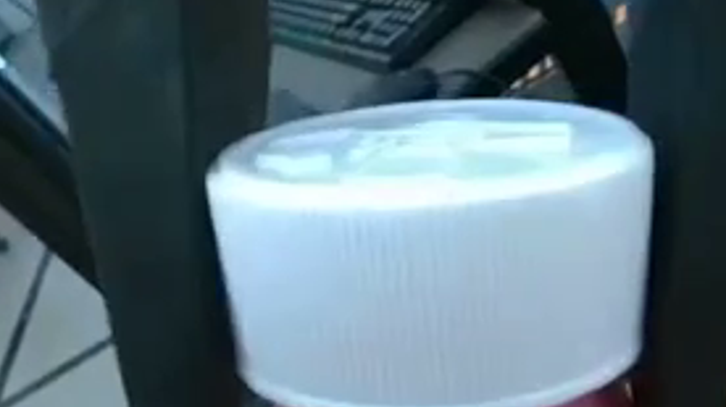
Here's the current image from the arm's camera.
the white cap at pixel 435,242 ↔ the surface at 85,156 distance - 1.2 inches
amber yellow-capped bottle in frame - False
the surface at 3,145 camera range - 15.4 inches
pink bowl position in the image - Not in view
